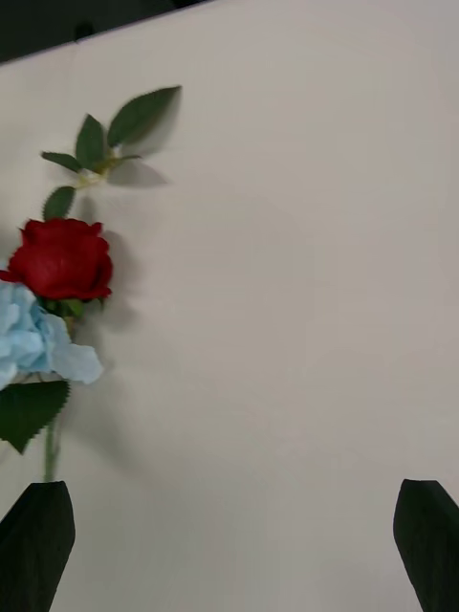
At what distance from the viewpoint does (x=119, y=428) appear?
303mm

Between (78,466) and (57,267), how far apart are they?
0.17m

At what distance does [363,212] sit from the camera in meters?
0.24

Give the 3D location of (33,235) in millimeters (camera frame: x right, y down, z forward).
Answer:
(-143, -54, 280)

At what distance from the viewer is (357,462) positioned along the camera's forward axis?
23.1 cm

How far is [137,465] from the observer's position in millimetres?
293

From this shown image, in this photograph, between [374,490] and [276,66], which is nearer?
[374,490]

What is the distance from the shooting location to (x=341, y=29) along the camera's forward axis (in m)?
0.26

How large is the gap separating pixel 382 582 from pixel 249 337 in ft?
0.55

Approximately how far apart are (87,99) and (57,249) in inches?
6.75

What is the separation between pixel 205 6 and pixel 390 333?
0.30 m

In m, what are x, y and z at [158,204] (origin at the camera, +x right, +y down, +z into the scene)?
(-0.054, -0.085, 0.308)

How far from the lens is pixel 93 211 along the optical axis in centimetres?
33.5

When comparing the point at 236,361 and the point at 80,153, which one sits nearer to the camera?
the point at 236,361

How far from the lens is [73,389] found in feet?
1.07

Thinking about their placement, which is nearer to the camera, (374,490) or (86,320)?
(374,490)

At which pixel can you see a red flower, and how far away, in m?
[61,259], 0.274 m

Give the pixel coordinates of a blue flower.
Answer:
(33,340)

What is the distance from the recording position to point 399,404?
0.736 feet
